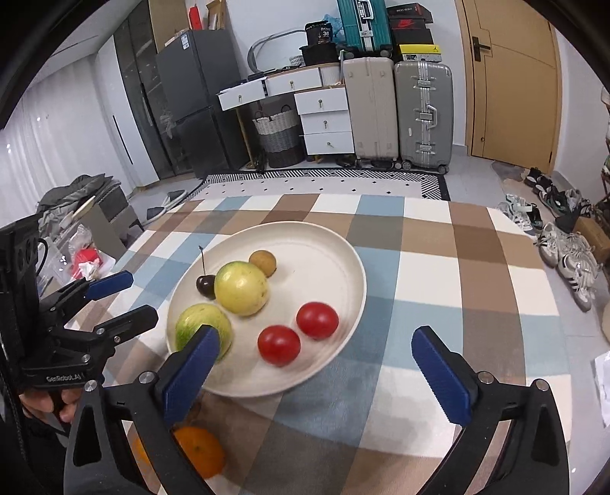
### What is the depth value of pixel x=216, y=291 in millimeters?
209 mm

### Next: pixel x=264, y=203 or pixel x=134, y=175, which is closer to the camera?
pixel x=264, y=203

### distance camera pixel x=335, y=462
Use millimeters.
124 mm

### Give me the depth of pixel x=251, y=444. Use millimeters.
141 mm

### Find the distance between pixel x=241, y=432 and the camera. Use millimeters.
149 mm

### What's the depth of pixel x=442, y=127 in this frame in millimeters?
1188 mm

